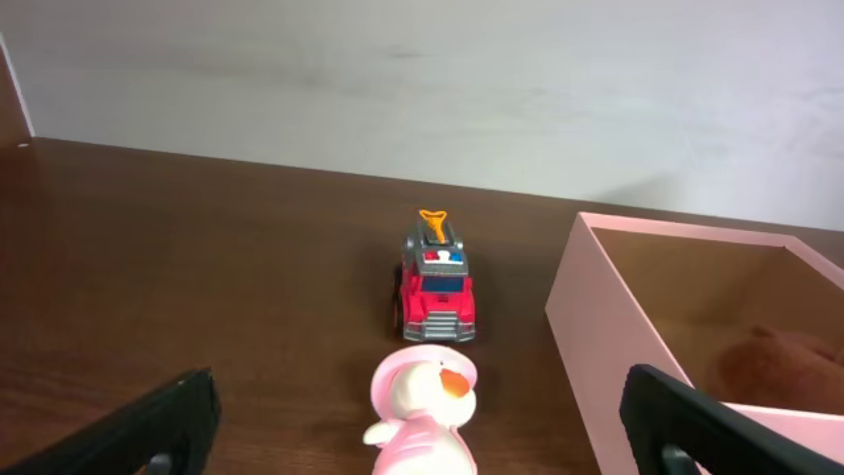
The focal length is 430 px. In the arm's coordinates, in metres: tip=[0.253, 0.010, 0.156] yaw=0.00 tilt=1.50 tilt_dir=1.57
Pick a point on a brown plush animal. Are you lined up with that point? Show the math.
Brown plush animal: at (778, 370)
Going straight down, the gripper lands: below the picture
Error right in the picture: about 0.273 m
Error up in the picture: about 0.153 m
Picture right, in the arm's axes = (cos(yaw), sin(yaw)) = (cos(0.00), sin(0.00)) = (1.000, 0.000)
Picture up, in the arm's axes = (-sin(yaw), cos(yaw)) = (0.000, 1.000)
Move = error right * picture right + error up * picture up = 0.273 * (1.000, 0.000) + 0.153 * (0.000, 1.000) = (0.273, 0.153) m
Target = tip + move = (0.253, 0.010) + (0.273, 0.153) = (0.526, 0.163) m
Distance to move = sqrt(0.273^2 + 0.153^2) = 0.313 m
Lined up (within 0.02 m)? 0.313 >= 0.02, so no
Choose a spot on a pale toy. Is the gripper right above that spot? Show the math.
Pale toy: at (426, 375)
Going straight down, the gripper lands: below the picture
Error right in the picture: about 0.017 m
Error up in the picture: about 0.112 m
Picture right, in the arm's axes = (cos(yaw), sin(yaw)) = (cos(0.00), sin(0.00)) = (1.000, 0.000)
Picture up, in the arm's axes = (-sin(yaw), cos(yaw)) = (0.000, 1.000)
Move = error right * picture right + error up * picture up = 0.017 * (1.000, 0.000) + 0.112 * (0.000, 1.000) = (0.017, 0.112) m
Target = tip + move = (0.253, 0.010) + (0.017, 0.112) = (0.270, 0.122) m
Distance to move = sqrt(0.017^2 + 0.112^2) = 0.113 m
Lined up (within 0.02 m)? 0.113 >= 0.02, so no
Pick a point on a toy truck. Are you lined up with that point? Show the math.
Toy truck: at (431, 301)
Going straight down, the gripper lands: below the picture
Error right in the picture: about 0.021 m
Error up in the picture: about 0.187 m
Picture right, in the arm's axes = (cos(yaw), sin(yaw)) = (cos(0.00), sin(0.00)) = (1.000, 0.000)
Picture up, in the arm's axes = (-sin(yaw), cos(yaw)) = (0.000, 1.000)
Move = error right * picture right + error up * picture up = 0.021 * (1.000, 0.000) + 0.187 * (0.000, 1.000) = (0.021, 0.187) m
Target = tip + move = (0.253, 0.010) + (0.021, 0.187) = (0.274, 0.197) m
Distance to move = sqrt(0.021^2 + 0.187^2) = 0.188 m
Lined up (within 0.02 m)? 0.188 >= 0.02, so no
